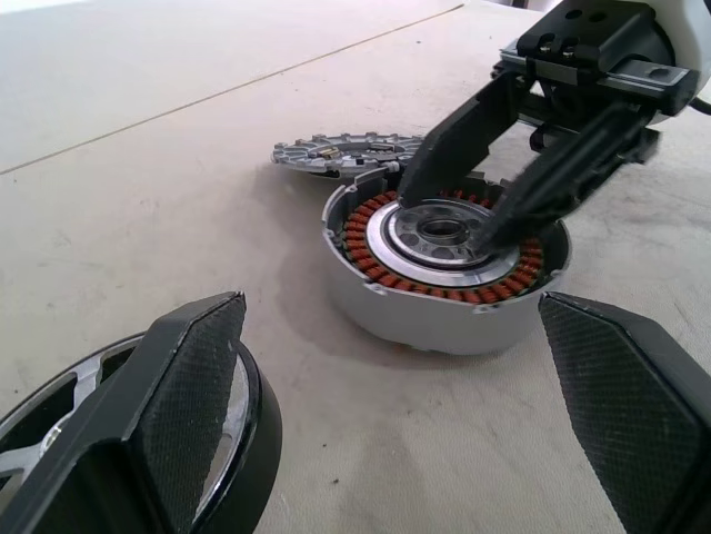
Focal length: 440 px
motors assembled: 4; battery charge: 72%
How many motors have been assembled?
4 motors
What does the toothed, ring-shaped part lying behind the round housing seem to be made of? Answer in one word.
Metal
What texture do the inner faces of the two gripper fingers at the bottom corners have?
They have a fine, grid-like texture of small bumps.
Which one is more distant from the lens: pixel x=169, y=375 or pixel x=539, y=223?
Pixel x=539, y=223.
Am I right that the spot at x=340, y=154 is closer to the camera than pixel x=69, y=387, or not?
Nope.
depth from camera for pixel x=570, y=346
90mm.
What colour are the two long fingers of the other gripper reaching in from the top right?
Black
